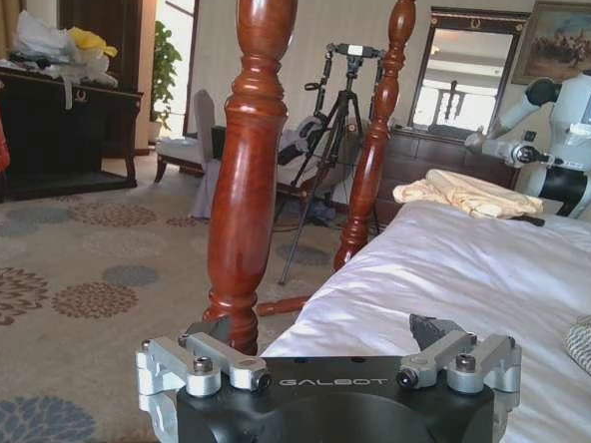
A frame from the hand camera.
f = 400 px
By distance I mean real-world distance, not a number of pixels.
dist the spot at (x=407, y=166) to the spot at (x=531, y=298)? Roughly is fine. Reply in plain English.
From the spot at (x=407, y=166) to the spot at (x=531, y=298) it is 9 ft.

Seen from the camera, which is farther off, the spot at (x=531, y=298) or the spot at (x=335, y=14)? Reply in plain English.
When the spot at (x=531, y=298) and the spot at (x=335, y=14) are compared by camera distance, the farther is the spot at (x=335, y=14).

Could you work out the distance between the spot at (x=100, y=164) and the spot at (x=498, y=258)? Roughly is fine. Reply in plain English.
The straight-line distance between the spot at (x=100, y=164) and the spot at (x=498, y=258) is 11 ft.

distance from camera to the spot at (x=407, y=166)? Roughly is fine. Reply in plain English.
The camera depth at the spot at (x=407, y=166) is 11 ft.

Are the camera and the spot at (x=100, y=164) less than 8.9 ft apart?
no

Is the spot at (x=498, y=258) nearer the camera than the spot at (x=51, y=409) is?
yes

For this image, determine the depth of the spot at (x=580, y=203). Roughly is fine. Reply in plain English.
The spot at (x=580, y=203) has a depth from the camera of 6 ft.

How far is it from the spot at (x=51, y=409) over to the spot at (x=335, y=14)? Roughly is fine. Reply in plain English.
A straight line from the spot at (x=51, y=409) to the spot at (x=335, y=14) would be 12 ft long.

